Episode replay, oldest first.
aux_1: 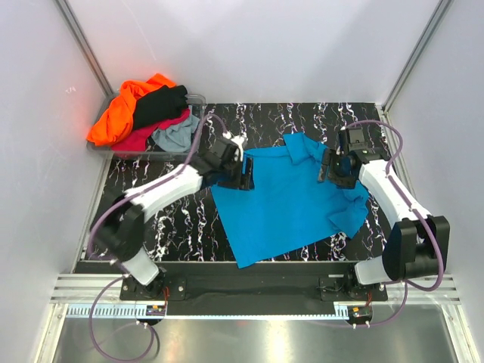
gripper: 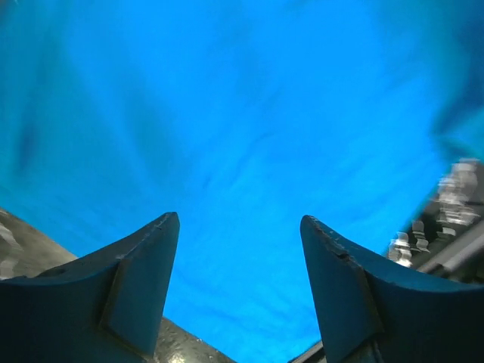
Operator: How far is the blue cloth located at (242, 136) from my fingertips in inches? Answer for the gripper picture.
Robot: 5.4
